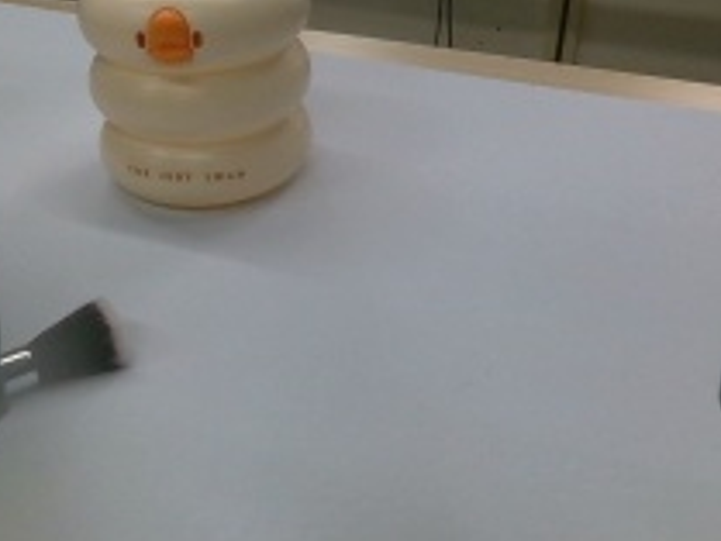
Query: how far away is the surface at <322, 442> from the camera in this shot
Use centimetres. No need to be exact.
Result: 23 centimetres
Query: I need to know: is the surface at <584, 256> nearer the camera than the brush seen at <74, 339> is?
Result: Nope
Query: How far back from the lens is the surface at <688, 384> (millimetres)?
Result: 256 millimetres
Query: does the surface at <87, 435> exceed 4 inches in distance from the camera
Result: Yep
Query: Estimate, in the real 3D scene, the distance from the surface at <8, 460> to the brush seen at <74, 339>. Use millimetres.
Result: 44 millimetres
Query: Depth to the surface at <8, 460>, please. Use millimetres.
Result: 220 millimetres
